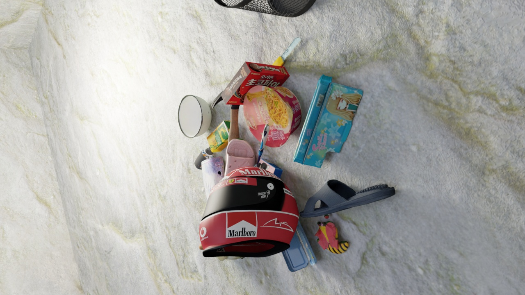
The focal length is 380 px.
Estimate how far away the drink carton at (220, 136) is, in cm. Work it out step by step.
Opposite edges: (230, 122), (208, 144)
Physical size ≈ 10.5 cm
Size in the image = sqrt((230 - 208)^2 + (144 - 122)^2) = 31 px
Distance from the camera = focal length * physical size / size in the image = 380 * 10.5 / 31 = 128.7 cm
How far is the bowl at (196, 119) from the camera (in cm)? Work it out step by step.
Opposite edges: (192, 95), (192, 138)
Physical size ≈ 15.4 cm
Size in the image = 138 - 95 = 43 px
Distance from the camera = focal length * physical size / size in the image = 380 * 15.4 / 43 = 136.1 cm
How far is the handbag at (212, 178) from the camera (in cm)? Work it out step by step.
Opposite edges: (203, 160), (208, 198)
Physical size ≈ 13.1 cm
Size in the image = sqrt((208 - 203)^2 + (198 - 160)^2) = 38 px
Distance from the camera = focal length * physical size / size in the image = 380 * 13.1 / 38 = 131.0 cm
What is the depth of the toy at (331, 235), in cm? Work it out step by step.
Opposite edges: (317, 222), (342, 253)
Physical size ≈ 10.5 cm
Size in the image = sqrt((342 - 317)^2 + (253 - 222)^2) = 40 px
Distance from the camera = focal length * physical size / size in the image = 380 * 10.5 / 40 = 99.8 cm
